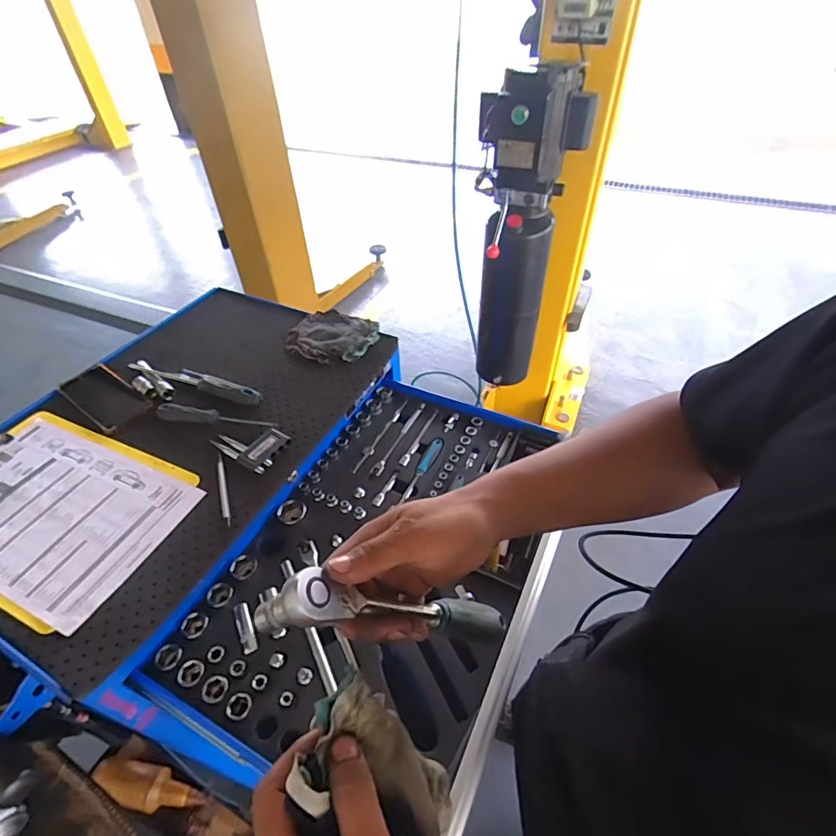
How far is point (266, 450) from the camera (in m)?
0.682
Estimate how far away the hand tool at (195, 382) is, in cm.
79.4
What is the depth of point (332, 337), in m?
0.874
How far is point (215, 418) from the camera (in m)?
0.724
